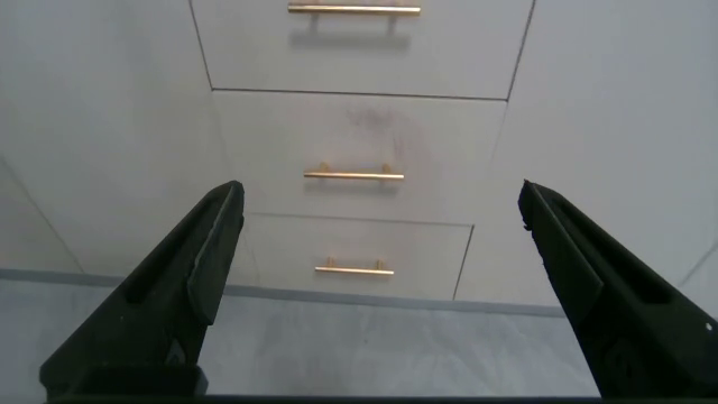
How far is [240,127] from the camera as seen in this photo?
0.521m

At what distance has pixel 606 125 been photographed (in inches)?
18.35

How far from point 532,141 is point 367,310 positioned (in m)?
0.511

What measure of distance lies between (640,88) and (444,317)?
0.560 meters

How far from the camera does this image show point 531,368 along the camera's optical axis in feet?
2.346

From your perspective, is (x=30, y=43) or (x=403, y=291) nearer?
(x=30, y=43)

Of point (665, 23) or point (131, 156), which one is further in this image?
point (131, 156)

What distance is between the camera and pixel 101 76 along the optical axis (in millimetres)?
497

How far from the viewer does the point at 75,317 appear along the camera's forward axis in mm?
832

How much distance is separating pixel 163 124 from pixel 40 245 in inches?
19.05

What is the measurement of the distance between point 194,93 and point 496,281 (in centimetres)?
58.6

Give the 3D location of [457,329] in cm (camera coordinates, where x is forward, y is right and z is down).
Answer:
(78.3, 21.6, 27.4)

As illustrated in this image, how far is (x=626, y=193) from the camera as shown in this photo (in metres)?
0.530

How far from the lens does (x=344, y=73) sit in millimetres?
459

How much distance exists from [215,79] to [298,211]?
23.6 centimetres

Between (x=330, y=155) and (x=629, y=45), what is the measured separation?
1.260ft

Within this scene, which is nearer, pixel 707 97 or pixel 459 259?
pixel 707 97

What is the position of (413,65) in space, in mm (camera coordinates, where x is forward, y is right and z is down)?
(444, 69, -166)

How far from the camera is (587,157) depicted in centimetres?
49.8

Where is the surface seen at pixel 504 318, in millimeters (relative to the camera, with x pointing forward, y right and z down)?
(804, 326, 258)

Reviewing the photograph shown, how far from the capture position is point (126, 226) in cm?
69.1
